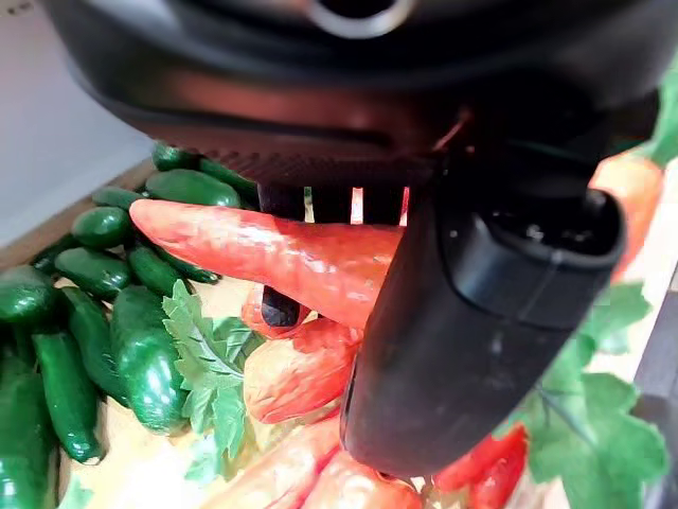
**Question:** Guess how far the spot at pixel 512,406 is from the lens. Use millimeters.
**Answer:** Seen from the camera, the spot at pixel 512,406 lies at a depth of 62 millimeters.

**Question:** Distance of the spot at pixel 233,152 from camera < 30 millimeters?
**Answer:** No.

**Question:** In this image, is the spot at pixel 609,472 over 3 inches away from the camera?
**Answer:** Yes.

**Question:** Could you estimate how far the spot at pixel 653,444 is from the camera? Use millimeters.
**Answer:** In camera coordinates, the spot at pixel 653,444 has a depth of 100 millimeters.

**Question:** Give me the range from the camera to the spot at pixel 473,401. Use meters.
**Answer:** The camera sees the spot at pixel 473,401 at a depth of 0.061 meters.

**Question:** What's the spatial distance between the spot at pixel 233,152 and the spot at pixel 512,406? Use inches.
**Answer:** The straight-line distance between the spot at pixel 233,152 and the spot at pixel 512,406 is 2.8 inches.

